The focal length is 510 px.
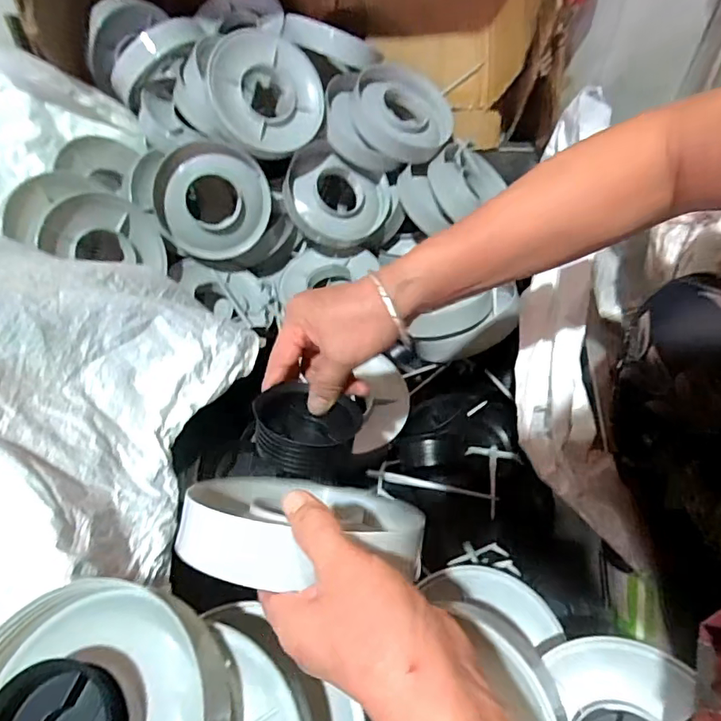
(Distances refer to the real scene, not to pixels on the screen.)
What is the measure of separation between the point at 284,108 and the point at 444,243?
19.24 inches

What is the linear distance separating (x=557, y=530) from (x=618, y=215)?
1.184 ft

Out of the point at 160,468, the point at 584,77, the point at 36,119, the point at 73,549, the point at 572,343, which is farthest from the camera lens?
the point at 584,77

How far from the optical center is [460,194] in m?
0.753

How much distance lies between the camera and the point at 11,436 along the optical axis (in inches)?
15.30

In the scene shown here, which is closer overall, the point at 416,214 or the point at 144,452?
the point at 144,452

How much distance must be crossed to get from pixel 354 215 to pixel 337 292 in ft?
1.455

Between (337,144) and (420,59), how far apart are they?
10.46 inches

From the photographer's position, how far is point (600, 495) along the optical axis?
0.445 meters

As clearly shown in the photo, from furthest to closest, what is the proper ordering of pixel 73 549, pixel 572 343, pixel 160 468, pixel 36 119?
pixel 36 119, pixel 572 343, pixel 160 468, pixel 73 549

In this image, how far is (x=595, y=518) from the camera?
446 millimetres

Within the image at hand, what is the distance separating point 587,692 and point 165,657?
0.976 feet

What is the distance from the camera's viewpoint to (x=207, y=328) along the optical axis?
1.789ft

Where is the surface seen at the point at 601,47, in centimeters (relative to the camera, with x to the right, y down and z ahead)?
(34.4, -44.7, 72.3)

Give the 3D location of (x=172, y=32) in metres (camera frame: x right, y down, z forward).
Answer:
(-0.261, -0.456, 0.704)

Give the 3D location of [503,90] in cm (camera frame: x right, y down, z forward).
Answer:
(21.5, -40.8, 76.5)

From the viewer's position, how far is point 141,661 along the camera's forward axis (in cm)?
28.8

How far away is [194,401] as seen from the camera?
0.484 m

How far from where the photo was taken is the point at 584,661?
377 mm

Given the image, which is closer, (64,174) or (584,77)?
(64,174)

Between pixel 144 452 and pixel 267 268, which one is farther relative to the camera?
pixel 267 268

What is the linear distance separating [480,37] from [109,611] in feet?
3.021

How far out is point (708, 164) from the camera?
0.982 ft
